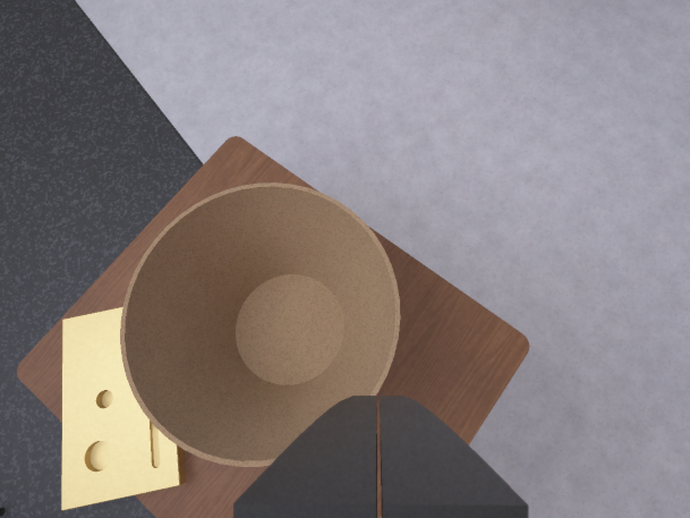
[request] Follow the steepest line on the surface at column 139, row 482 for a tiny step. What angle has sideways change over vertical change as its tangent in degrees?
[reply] 90
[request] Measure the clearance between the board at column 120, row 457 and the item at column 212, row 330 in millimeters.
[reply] 40
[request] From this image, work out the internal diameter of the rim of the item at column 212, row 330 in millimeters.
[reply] 175
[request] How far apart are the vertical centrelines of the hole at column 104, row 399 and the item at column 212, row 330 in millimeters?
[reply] 157
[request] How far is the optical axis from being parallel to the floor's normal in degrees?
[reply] 16
